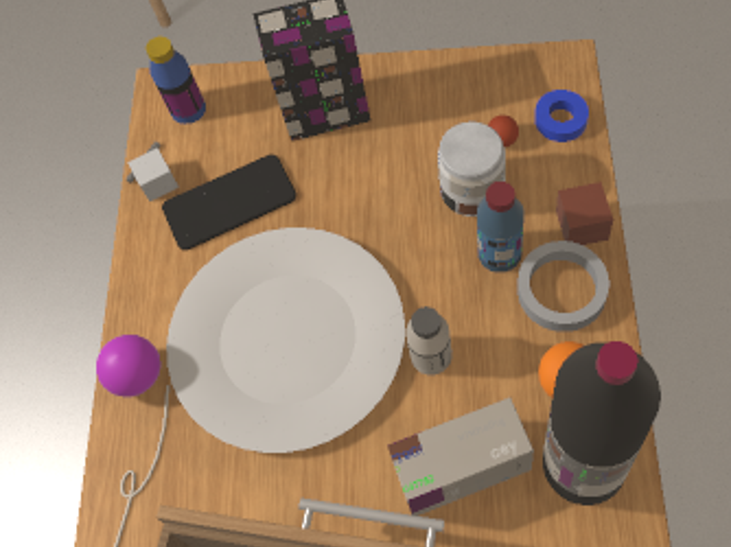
estimated depth of the block seen at [585, 213]: 1090mm
the plate seen at [285, 340] observed depth: 1119mm
camera depth of pixel [316, 27]: 1089mm
